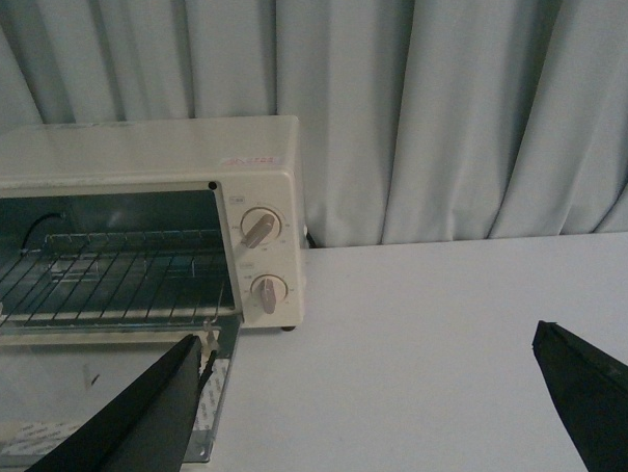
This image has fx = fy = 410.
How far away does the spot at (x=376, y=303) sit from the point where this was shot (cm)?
Close to 50.7 cm.
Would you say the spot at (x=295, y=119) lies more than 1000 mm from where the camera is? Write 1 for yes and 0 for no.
0
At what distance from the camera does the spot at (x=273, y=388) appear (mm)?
The spot at (x=273, y=388) sits about 398 mm away.
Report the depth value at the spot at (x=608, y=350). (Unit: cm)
Roughly 42.7 cm.
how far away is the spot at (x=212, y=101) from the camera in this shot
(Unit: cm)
Roughly 51.7 cm.
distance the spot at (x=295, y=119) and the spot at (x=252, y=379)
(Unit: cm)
Around 30.9 cm, point to point.
